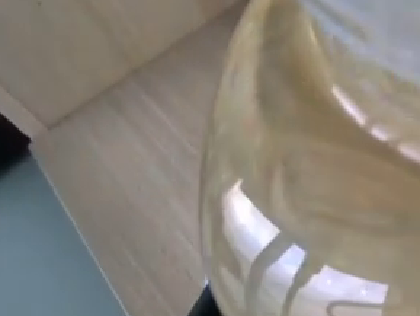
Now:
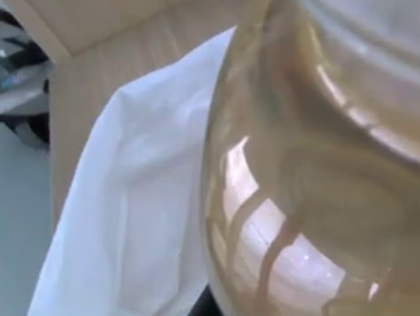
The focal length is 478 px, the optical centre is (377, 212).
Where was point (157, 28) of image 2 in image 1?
[127, 91]
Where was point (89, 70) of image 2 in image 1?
[74, 141]
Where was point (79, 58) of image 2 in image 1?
[56, 131]
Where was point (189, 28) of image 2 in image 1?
[162, 89]
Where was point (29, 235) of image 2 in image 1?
out of view
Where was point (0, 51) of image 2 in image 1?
out of view
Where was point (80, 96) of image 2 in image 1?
[79, 169]
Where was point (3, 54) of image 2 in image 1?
out of view
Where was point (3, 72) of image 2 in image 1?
out of view
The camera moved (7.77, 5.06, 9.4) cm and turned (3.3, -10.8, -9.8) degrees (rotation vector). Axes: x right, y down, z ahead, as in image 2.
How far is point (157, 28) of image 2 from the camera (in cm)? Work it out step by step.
Same point in image 1: (127, 91)
Lens distortion: small
Corrected for the turn = (127, 91) rotated by (-3.3, 10.8, 9.8) degrees = (254, 97)
Parallax in x = 254 − 157 = 97 px
Pixels from centre = 254 − 377 = -123 px
Depth = (focal length × move right − pixels from centre × move ahead) ÷ parallax = (478 × 7.77 − (-123) × 9.4) ÷ 97 = (3714.06 − (-1156.2)) ÷ 97 = 4870.26 ÷ 97 = 50.2 cm
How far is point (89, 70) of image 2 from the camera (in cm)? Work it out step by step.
Same point in image 1: (74, 141)
Lens distortion: small
Corrected for the turn = (74, 141) rotated by (-3.3, 10.8, 9.8) degrees = (202, 136)
Parallax in x = 202 − 89 = 113 px
Pixels from centre = 202 − 377 = -175 px
Depth = (focal length × move right − pixels from centre × move ahead) ÷ parallax = (478 × 7.77 − (-175) × 9.4) ÷ 113 = (3714.06 − (-1645)) ÷ 113 = 5359.06 ÷ 113 = 47.4 cm
